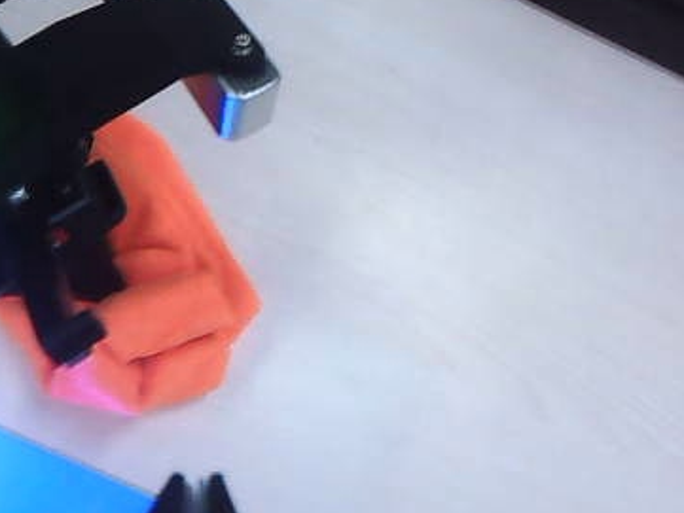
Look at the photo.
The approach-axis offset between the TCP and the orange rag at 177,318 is 18 cm.
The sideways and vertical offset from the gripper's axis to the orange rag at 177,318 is 3 cm to the left and 14 cm down.
